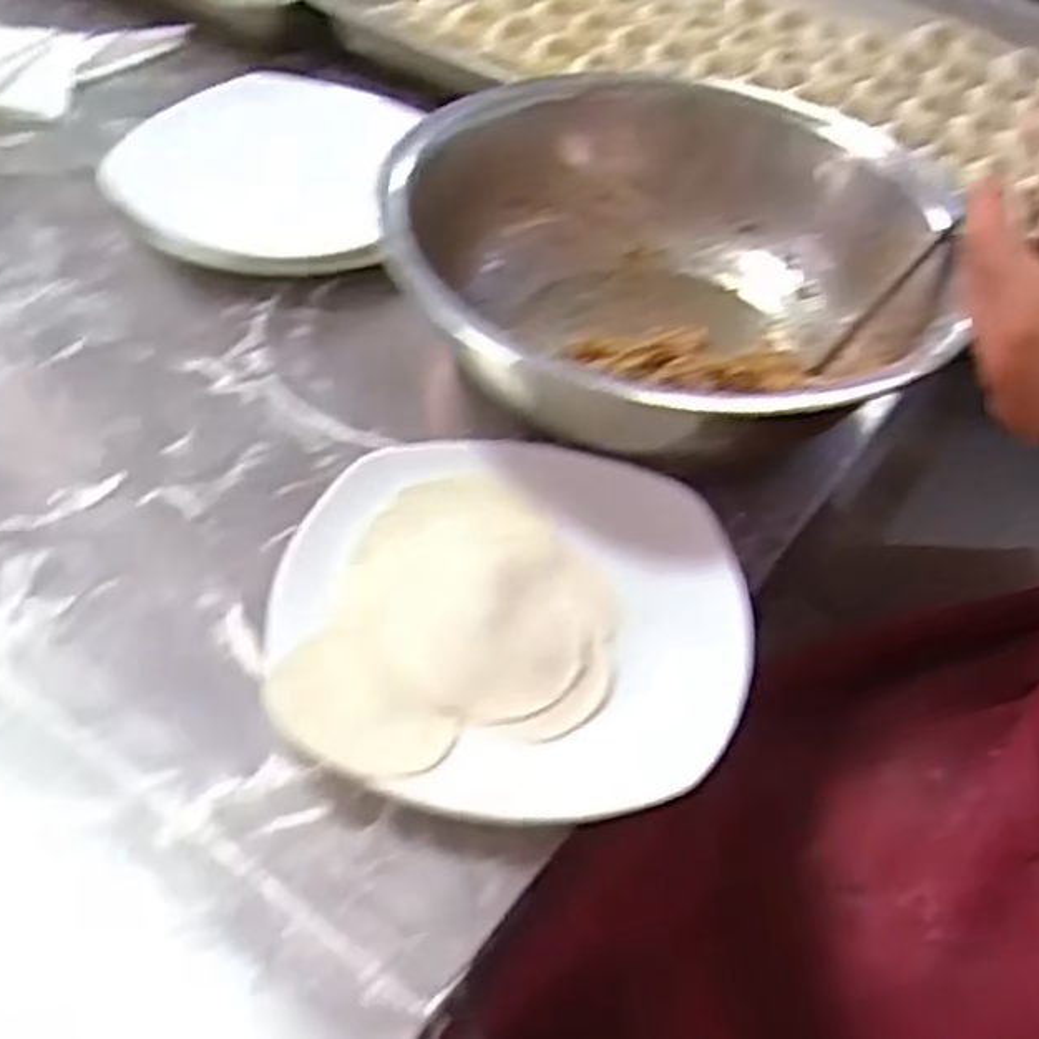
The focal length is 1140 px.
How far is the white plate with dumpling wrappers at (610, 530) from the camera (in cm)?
46.0
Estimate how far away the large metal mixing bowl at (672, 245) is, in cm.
57.2
